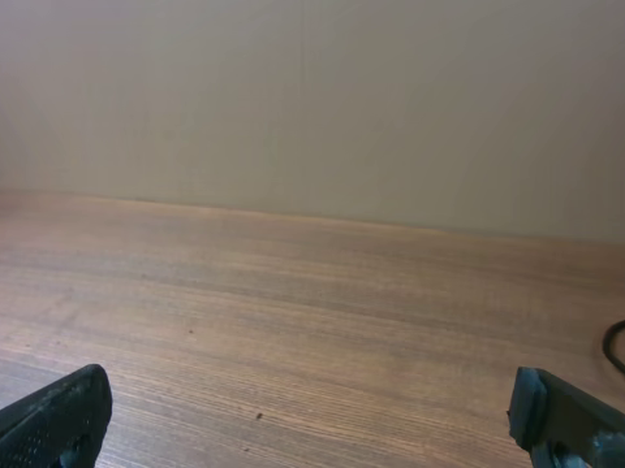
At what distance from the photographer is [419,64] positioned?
21.07 inches

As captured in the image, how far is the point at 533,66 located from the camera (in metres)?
0.500

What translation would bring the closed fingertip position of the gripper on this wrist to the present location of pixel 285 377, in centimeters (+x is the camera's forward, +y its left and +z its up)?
(26.2, 2.3, -8.7)

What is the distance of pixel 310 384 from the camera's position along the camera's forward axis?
350mm

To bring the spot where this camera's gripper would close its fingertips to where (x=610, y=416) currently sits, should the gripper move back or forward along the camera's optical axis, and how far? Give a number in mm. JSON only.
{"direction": "back", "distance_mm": 26}

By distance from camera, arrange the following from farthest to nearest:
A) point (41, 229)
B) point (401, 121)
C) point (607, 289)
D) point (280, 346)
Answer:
point (41, 229), point (401, 121), point (607, 289), point (280, 346)

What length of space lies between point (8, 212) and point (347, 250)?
595 millimetres

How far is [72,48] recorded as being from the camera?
0.671 metres

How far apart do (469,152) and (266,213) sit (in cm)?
32.1

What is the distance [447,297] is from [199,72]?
473mm

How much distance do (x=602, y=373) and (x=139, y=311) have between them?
1.445ft

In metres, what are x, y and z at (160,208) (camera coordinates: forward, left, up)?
(0.719, 0.257, 0.043)

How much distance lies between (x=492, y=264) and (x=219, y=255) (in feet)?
1.142

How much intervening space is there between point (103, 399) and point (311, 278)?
0.412 meters

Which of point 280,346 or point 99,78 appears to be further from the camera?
point 99,78

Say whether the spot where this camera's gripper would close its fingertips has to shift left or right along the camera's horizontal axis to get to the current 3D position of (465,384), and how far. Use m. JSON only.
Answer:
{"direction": "right", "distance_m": 0.125}

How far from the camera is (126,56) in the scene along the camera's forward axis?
2.136 ft

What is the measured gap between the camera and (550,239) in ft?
1.889

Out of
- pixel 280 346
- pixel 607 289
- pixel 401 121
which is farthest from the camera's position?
pixel 401 121

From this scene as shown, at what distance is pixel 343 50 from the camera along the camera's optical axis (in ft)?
1.822

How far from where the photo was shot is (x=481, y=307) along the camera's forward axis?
1.443 ft

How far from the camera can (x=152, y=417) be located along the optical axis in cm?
32.3

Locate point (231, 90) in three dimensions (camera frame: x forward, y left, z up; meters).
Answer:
(0.625, 0.120, 0.213)

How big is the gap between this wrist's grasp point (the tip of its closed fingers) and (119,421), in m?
0.291

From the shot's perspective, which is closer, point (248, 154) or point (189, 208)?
point (248, 154)

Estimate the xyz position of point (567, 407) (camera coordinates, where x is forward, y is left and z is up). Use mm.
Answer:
(77, -47, -32)
